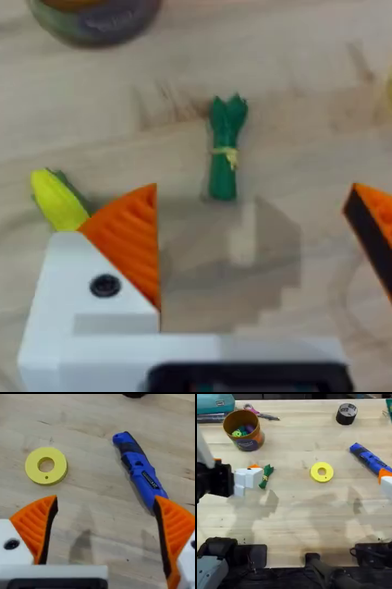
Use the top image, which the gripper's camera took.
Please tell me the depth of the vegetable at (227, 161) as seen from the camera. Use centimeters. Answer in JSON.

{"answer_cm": 37.8}

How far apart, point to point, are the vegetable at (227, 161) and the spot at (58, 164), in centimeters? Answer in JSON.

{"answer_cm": 16.2}

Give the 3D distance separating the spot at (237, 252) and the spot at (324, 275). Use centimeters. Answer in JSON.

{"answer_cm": 8.5}

